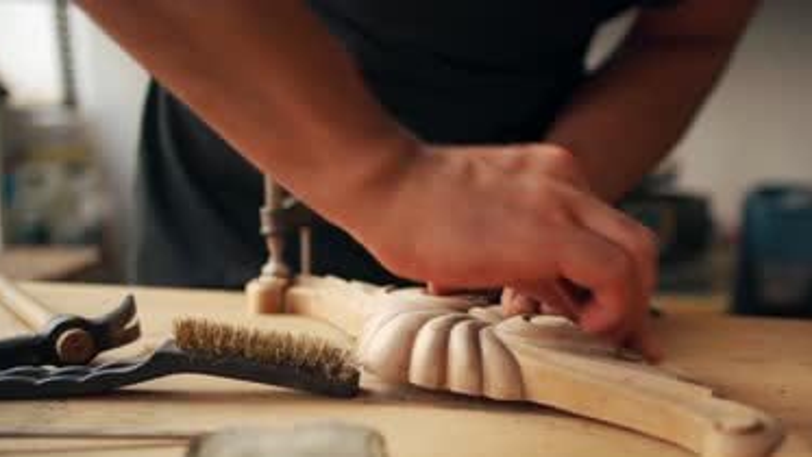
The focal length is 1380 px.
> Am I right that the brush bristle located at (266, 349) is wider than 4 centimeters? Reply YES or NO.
NO.
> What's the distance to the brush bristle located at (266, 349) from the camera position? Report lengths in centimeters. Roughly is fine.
78 centimeters.
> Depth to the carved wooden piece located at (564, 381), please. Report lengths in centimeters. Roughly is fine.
76 centimeters.
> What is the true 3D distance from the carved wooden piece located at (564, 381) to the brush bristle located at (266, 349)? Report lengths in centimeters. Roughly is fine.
17 centimeters.
